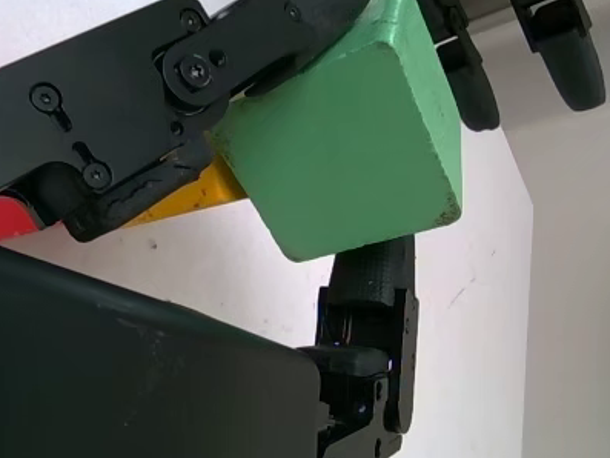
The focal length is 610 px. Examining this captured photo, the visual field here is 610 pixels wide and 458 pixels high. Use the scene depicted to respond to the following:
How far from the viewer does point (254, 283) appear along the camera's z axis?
0.324m

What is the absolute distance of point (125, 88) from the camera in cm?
8.4

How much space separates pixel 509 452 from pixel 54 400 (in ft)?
2.330

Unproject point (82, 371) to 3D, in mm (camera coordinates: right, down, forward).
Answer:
(-23, 15, 62)

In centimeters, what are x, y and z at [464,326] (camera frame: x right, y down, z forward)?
(16.1, 9.9, 62.6)

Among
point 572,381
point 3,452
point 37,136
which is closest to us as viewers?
point 3,452

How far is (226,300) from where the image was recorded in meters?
0.302

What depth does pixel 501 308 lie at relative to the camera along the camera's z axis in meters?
0.764

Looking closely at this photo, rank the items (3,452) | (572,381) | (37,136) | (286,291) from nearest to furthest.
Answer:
(3,452)
(37,136)
(286,291)
(572,381)

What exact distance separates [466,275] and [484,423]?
15.1 centimetres

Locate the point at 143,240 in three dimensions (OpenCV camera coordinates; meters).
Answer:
(-0.070, 0.005, 0.260)

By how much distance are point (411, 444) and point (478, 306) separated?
0.839 ft

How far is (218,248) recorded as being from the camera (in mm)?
305

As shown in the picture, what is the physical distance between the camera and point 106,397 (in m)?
0.064

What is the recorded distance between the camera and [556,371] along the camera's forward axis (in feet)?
2.986

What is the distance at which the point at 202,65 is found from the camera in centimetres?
8.9

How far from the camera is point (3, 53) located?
0.686 feet

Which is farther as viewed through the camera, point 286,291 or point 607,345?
point 607,345

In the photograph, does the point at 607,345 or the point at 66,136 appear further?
the point at 607,345

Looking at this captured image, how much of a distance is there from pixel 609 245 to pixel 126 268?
0.972 m

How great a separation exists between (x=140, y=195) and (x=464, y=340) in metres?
0.579
